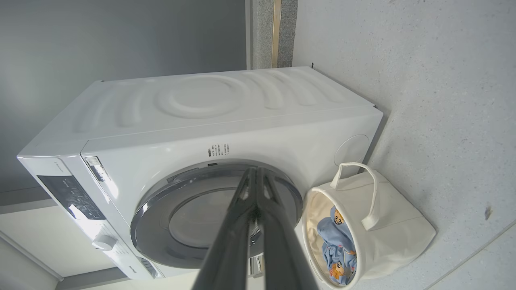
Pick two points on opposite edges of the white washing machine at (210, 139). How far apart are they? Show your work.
Real size ≈ 89.2 cm
Edge pixels: (93, 244), (290, 68)
Size in the image = √((290 − 93)² + (244 − 68)²) = 264 px
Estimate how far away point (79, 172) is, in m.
0.405
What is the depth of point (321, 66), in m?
0.843
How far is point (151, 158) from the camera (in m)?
0.440
